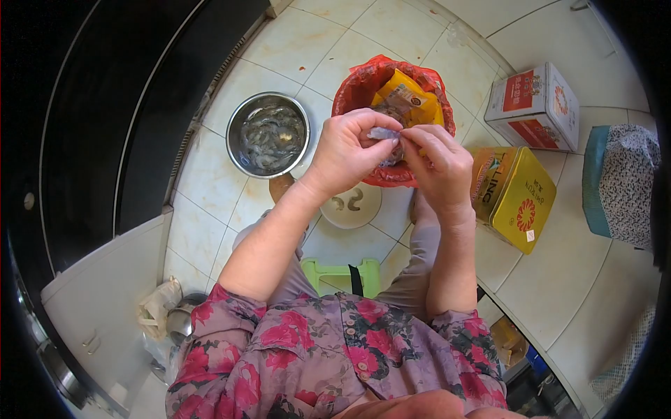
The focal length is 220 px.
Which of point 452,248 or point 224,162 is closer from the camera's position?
point 452,248

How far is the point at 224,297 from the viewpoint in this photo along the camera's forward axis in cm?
24.9

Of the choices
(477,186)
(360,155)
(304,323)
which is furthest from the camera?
(477,186)

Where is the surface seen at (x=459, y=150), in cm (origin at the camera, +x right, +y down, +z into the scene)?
(13.0, -7.3, 19.8)

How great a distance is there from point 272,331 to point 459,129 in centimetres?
85.2

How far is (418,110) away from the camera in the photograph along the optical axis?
455 millimetres

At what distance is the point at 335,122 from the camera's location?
0.207 meters

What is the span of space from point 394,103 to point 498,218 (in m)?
0.401

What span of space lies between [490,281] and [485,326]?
17.13 inches

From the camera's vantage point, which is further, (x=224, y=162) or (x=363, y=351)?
(x=224, y=162)

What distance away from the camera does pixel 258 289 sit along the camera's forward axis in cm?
27.0

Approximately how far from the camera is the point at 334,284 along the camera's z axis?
843mm

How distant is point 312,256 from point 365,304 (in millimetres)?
501

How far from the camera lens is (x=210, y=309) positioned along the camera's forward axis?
211mm

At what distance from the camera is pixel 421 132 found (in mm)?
210

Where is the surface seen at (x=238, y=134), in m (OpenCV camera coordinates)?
(-0.337, -0.282, 0.633)

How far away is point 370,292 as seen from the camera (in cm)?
68.5

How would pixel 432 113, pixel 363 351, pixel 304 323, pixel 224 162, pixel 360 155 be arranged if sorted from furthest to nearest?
1. pixel 224 162
2. pixel 432 113
3. pixel 304 323
4. pixel 363 351
5. pixel 360 155

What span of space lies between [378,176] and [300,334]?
33.5cm

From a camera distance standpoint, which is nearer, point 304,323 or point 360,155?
point 360,155

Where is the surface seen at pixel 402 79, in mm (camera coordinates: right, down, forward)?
(134, -290, 369)

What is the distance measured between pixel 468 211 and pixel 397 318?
0.603ft

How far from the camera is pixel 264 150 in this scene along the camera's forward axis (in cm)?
66.6
